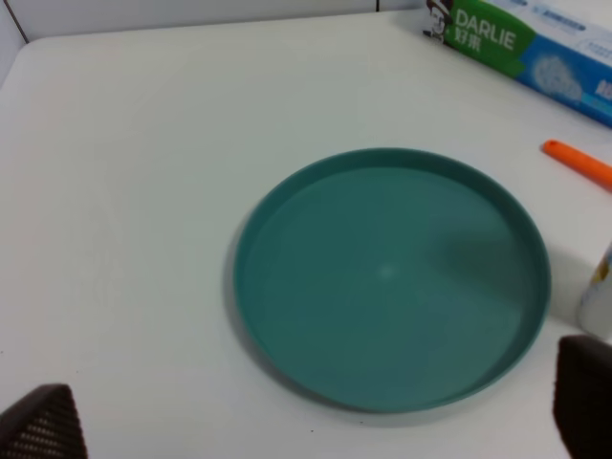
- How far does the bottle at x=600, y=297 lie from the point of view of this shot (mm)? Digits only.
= 373
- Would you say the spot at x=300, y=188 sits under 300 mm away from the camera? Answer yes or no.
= No.
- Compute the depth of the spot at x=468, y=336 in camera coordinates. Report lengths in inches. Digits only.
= 15.4
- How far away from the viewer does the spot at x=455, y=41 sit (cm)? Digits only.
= 60.6
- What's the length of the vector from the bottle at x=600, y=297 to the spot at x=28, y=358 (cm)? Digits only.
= 38.2
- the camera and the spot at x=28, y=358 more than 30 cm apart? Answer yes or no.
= Yes.
